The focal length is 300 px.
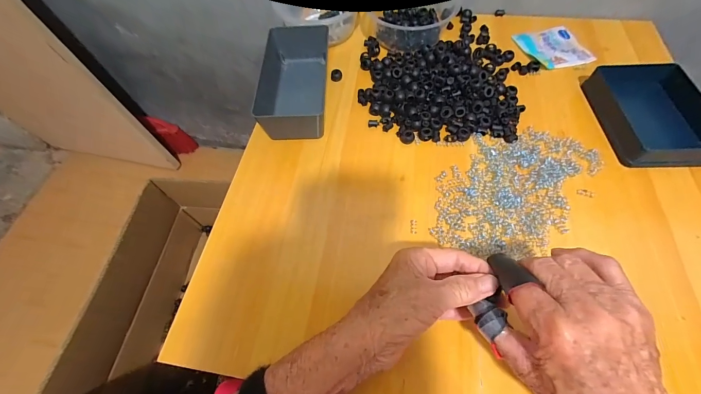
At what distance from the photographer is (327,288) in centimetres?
30.3

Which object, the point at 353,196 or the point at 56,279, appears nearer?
the point at 353,196

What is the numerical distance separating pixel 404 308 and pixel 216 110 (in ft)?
2.946

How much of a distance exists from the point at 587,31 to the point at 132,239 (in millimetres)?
930

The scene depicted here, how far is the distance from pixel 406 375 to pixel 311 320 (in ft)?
0.326

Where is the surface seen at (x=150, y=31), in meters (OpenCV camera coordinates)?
(-0.473, -0.391, 0.696)

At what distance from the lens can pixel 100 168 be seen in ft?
4.086

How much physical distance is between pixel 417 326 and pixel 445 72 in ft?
1.163

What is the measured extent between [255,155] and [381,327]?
28.0 cm

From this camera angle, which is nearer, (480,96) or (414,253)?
(414,253)

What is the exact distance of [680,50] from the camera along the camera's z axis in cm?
51.3

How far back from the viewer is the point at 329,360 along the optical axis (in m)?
0.208

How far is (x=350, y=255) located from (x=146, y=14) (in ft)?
2.395

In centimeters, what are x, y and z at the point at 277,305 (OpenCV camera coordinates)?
(-7.3, 10.8, 29.4)

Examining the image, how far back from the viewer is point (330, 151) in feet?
1.279

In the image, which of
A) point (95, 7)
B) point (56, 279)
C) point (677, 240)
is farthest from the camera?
point (56, 279)

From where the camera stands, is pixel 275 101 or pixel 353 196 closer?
pixel 353 196

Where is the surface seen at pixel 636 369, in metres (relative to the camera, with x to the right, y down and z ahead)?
(0.163, 0.099, 0.168)

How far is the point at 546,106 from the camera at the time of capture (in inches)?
16.06

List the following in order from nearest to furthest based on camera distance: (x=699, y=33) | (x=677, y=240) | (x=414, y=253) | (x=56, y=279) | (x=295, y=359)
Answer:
(x=295, y=359) < (x=414, y=253) < (x=677, y=240) < (x=699, y=33) < (x=56, y=279)

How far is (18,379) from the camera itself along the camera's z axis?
72.5 cm

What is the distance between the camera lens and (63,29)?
28.98 inches

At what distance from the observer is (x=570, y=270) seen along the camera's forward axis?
20.5 cm
